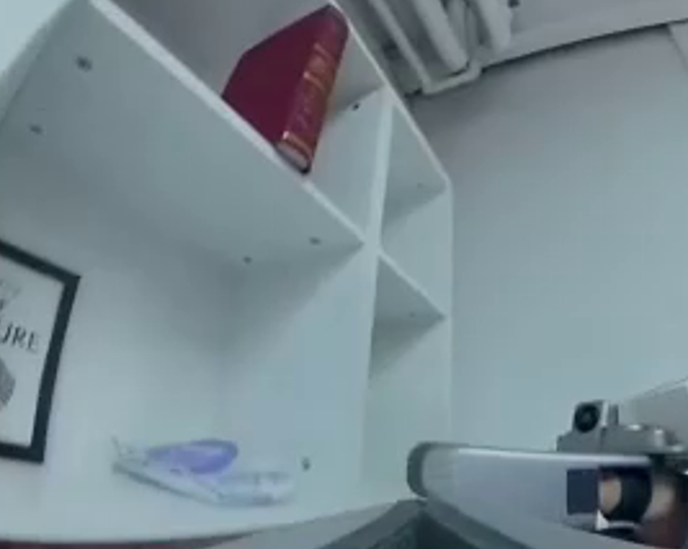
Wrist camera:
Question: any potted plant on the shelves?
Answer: No, there's no potted plant visible on the shelves.

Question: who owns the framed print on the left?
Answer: I can't tell who owns the framed print from the photo.

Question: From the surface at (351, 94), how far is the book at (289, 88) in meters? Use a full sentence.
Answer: The vector from the surface at (351, 94) to the book at (289, 88) has a length of 0.274 m.

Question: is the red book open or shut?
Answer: The red book is shut.

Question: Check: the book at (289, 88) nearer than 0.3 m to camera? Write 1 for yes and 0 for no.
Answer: 0

